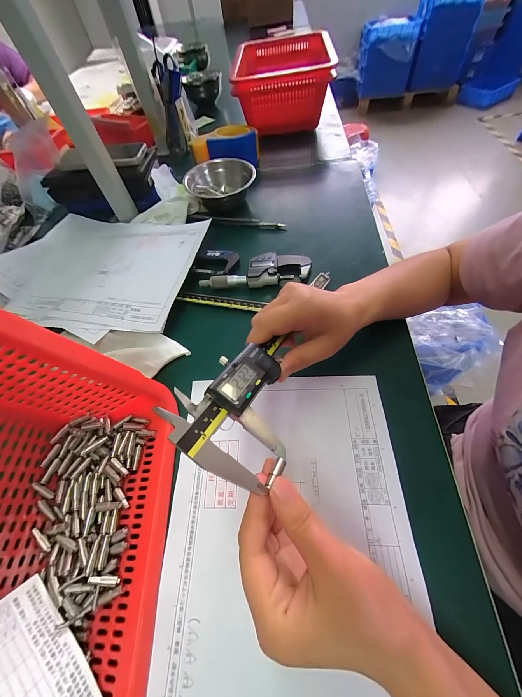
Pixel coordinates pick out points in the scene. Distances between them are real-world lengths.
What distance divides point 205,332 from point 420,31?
8.055 ft

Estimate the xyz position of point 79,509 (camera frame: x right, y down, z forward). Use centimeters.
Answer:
(-16.7, 14.8, 23.9)

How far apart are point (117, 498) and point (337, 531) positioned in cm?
20.1

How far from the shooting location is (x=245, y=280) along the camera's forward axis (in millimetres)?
373

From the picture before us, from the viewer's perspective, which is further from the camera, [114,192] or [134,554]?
[114,192]

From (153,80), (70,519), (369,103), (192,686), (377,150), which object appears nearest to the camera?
(192,686)

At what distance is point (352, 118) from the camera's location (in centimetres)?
183.1

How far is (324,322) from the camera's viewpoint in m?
0.22

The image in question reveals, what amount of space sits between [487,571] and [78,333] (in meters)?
0.53

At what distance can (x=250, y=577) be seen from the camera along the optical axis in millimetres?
144

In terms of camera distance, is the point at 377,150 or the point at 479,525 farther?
the point at 377,150

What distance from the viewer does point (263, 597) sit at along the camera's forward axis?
137mm

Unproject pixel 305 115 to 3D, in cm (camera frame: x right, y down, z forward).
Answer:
(10.1, -53.4, 59.6)

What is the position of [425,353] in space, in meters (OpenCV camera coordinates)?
(0.398, 0.012, 0.627)

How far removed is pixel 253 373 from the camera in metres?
0.20

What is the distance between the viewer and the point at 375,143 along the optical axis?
5.057 ft

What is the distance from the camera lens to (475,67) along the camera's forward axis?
1.69 meters

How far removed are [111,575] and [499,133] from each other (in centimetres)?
263.8

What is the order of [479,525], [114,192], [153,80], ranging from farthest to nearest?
1. [153,80]
2. [114,192]
3. [479,525]

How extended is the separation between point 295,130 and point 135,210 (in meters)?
0.43

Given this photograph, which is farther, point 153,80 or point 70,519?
point 153,80

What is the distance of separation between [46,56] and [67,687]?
23.14 inches

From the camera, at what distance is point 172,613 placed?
8.20 inches
